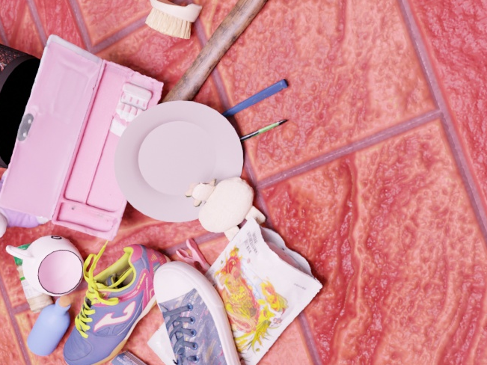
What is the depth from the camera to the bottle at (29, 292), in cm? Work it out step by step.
Edge pixels: (16, 246), (42, 309)
Actual size across the line of sight ≈ 10.9 cm
Size in pixels = sqrt((42 - 16)^2 + (309 - 246)^2) = 68 px
Focal length ≈ 690 px
Distance = focal length * actual size / size in pixels = 690 * 10.9 / 68 = 110.6 cm
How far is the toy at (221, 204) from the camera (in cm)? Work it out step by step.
Edge pixels: (201, 183), (231, 240)
Actual size across the line of sight ≈ 8.7 cm
Size in pixels = sqrt((231 - 201)^2 + (240 - 183)^2) = 64 px
Distance = focal length * actual size / size in pixels = 690 * 8.7 / 64 = 93.8 cm
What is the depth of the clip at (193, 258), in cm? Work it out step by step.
Edge pixels: (180, 248), (204, 273)
Actual size across the line of sight ≈ 5.0 cm
Size in pixels = sqrt((204 - 180)^2 + (273 - 248)^2) = 35 px
Distance = focal length * actual size / size in pixels = 690 * 5.0 / 35 = 98.6 cm
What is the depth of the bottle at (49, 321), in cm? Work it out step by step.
Edge pixels: (67, 294), (36, 354)
Actual size across the line of sight ≈ 10.5 cm
Size in pixels = sqrt((67 - 36)^2 + (354 - 294)^2) = 68 px
Distance = focal length * actual size / size in pixels = 690 * 10.5 / 68 = 106.5 cm
